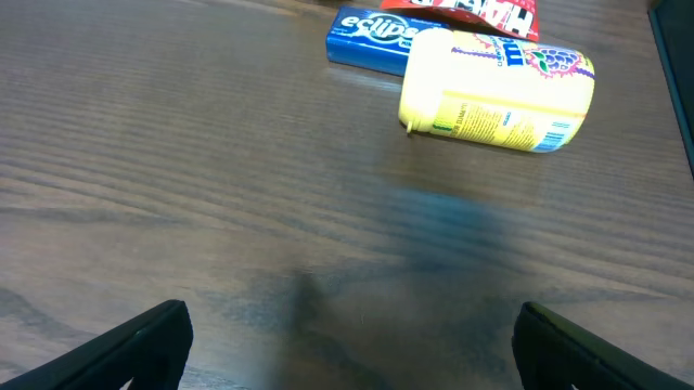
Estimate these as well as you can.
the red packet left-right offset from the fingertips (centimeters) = 11.3 to the right
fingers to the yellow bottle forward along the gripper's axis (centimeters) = 10.8
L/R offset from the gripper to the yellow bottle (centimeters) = 7.3 to the right
